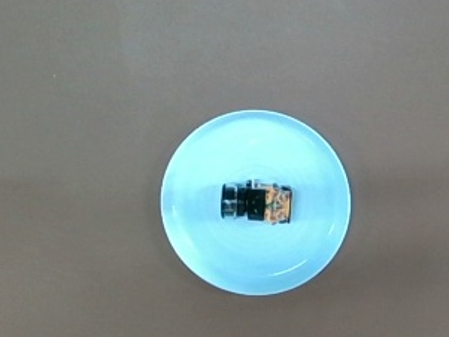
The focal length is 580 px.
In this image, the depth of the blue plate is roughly 59.4cm.
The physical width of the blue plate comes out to 18.4cm.
